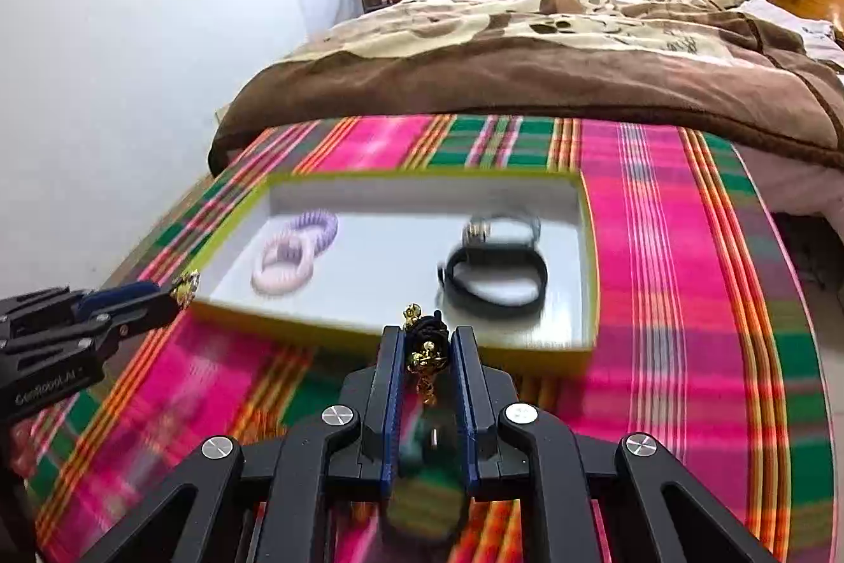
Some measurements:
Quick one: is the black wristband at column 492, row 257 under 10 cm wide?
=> yep
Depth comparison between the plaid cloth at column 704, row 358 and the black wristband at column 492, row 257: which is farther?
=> the black wristband
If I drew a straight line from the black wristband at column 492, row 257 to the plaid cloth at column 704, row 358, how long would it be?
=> 5.9 in
